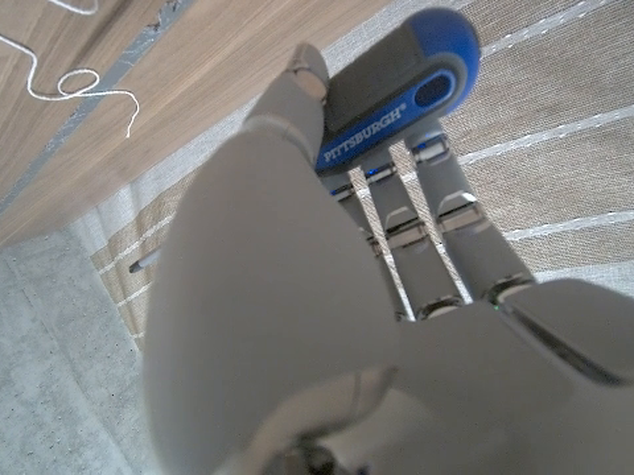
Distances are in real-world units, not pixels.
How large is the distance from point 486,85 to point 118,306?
1010 mm

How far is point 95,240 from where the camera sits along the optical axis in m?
0.792

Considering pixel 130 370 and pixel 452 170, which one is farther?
pixel 130 370

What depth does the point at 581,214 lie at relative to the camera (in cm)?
37.6

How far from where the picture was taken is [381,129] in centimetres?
11.4

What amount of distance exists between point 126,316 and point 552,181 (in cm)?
102.9

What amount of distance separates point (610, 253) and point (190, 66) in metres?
0.526

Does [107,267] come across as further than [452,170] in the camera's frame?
Yes

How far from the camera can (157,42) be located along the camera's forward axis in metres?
0.247

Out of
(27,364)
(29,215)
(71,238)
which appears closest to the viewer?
(29,215)

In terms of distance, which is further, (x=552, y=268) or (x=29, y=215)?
(x=29, y=215)

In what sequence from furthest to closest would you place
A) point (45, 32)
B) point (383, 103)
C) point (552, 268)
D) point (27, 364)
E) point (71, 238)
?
point (71, 238)
point (27, 364)
point (552, 268)
point (45, 32)
point (383, 103)

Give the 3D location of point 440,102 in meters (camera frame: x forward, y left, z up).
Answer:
(0.107, -0.043, 0.043)

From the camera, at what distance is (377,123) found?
0.365 ft

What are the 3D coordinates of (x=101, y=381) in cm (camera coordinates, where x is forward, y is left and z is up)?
(80.6, 63.6, -39.2)

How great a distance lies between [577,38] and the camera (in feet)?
1.098

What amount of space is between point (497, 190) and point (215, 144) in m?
0.453

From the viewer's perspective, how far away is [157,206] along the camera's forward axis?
2.118 feet

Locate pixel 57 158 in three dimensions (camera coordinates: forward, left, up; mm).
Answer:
(370, 343, 95)

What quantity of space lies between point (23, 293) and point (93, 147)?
2.077 ft

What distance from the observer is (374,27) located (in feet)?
1.307

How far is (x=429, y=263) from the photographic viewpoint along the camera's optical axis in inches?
4.22
